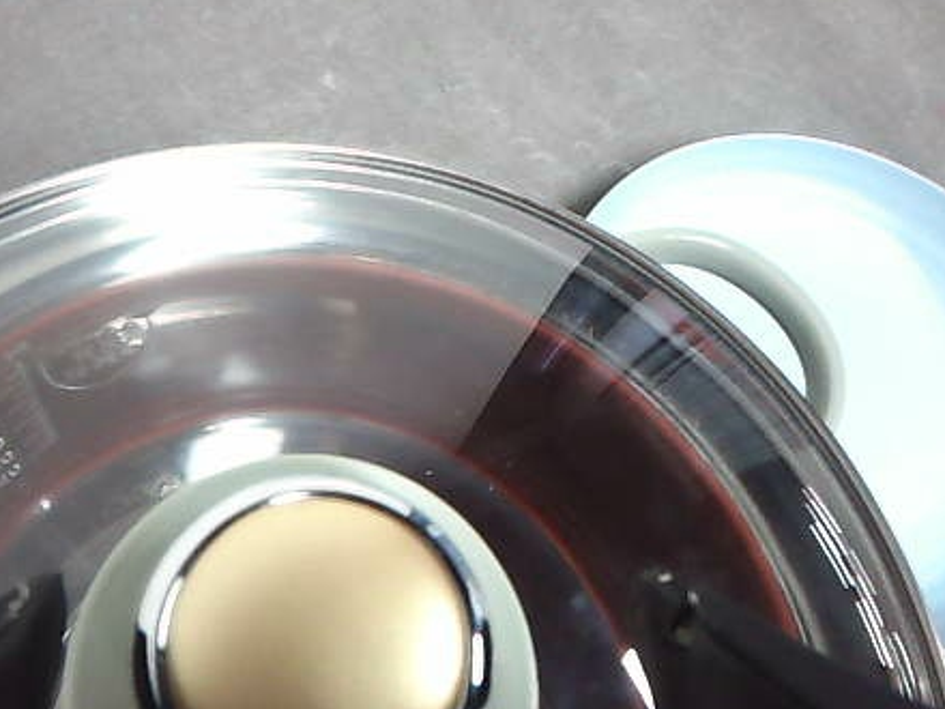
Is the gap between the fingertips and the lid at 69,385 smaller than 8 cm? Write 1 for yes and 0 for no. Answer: 0
